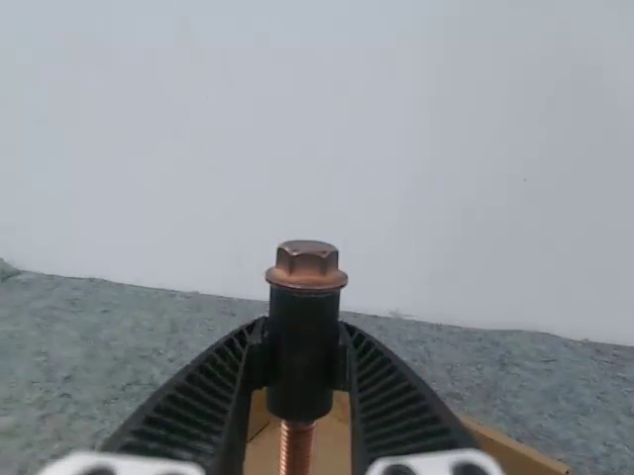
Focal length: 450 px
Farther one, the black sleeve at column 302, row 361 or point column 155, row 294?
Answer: point column 155, row 294
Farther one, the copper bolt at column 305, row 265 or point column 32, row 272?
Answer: point column 32, row 272
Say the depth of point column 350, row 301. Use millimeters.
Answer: 446 mm
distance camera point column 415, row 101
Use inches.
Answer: 14.6 in
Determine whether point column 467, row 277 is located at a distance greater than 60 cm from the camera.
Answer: no
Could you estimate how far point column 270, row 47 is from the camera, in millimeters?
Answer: 380 mm
